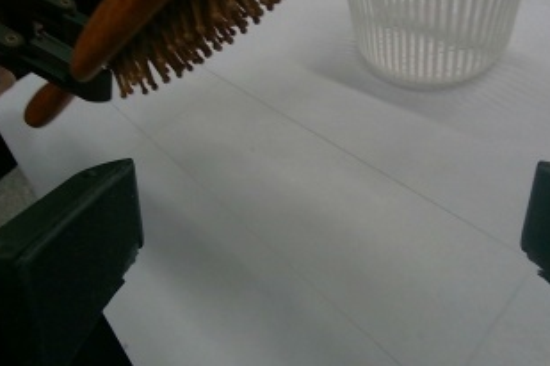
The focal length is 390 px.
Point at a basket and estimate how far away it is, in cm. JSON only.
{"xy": [436, 13], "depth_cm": 25.2}
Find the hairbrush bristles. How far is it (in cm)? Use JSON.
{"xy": [212, 0], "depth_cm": 12.6}
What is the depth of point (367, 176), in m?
0.278
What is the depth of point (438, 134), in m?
0.285
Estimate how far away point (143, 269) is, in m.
0.276
